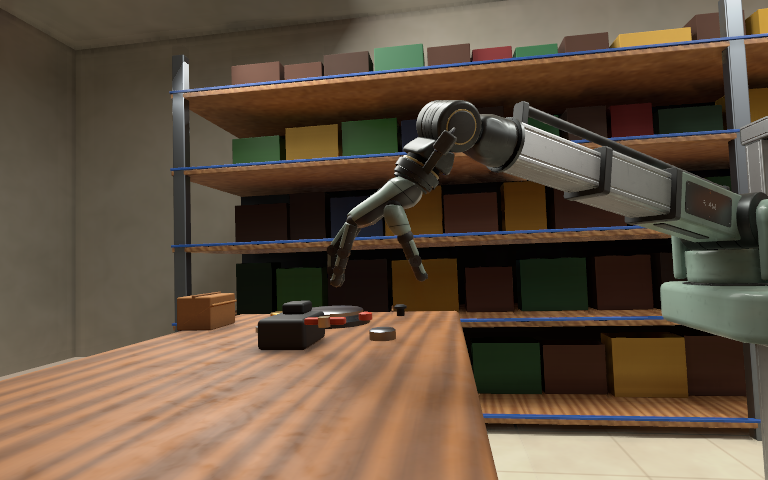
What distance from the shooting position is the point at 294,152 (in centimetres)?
284.3

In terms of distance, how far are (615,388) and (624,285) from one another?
0.602m

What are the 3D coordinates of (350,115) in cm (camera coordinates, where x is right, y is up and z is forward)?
(-23.4, 86.9, 298.3)

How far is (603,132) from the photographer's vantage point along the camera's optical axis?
100.53 inches

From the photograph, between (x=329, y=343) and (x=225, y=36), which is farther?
(x=225, y=36)

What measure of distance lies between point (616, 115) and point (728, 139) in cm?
60.3

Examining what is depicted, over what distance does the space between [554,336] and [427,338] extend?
2.544m

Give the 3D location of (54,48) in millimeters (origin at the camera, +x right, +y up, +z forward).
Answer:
(-3490, 2028, 4525)

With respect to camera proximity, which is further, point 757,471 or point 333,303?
point 333,303

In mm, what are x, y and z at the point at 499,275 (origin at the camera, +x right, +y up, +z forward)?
(715, -220, 2644)

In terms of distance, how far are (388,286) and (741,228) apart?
2063mm

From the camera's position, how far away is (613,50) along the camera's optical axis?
2221 millimetres

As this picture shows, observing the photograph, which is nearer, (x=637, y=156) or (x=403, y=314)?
(x=637, y=156)

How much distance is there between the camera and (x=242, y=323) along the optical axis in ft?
3.683

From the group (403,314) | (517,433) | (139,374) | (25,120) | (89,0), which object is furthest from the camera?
(25,120)

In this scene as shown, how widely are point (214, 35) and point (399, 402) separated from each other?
5.063 metres

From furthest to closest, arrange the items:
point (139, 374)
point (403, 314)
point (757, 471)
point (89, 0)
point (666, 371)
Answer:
point (89, 0), point (666, 371), point (757, 471), point (403, 314), point (139, 374)

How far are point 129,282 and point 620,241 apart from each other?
4.682 metres

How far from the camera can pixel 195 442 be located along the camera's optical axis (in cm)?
37.3

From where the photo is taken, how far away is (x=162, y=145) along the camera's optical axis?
180.58 inches

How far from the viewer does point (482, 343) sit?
264.5cm

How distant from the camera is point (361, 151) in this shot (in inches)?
110.85

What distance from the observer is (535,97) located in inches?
108.67
